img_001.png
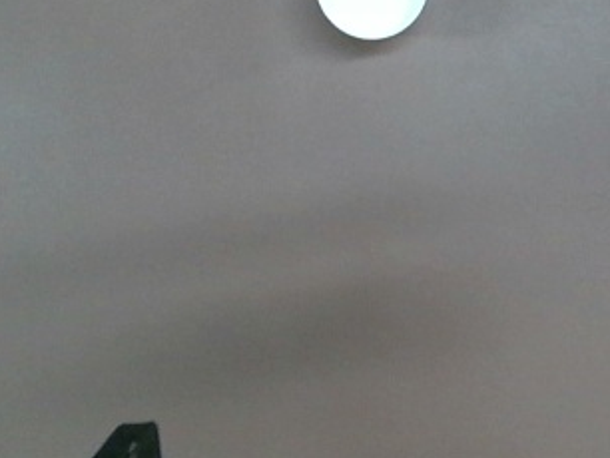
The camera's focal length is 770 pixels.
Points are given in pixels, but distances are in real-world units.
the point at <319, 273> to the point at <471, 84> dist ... 19.2 centimetres
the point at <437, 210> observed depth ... 60.3 centimetres
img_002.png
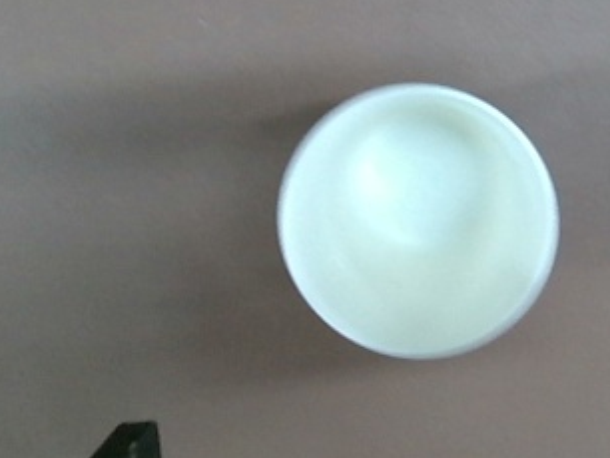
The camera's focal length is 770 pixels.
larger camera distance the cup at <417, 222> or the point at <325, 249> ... the cup at <417, 222>
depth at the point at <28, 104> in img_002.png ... 30.6 centimetres
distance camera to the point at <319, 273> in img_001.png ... 62.9 centimetres
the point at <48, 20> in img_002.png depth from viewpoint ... 29.9 centimetres
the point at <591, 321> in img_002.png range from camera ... 28.7 centimetres
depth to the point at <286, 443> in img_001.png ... 65.6 centimetres
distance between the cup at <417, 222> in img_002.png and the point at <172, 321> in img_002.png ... 10.7 centimetres
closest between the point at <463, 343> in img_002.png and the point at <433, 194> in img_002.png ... the point at <463, 343> in img_002.png
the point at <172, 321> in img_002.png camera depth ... 31.4 centimetres
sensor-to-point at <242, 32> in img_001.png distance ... 61.0 centimetres
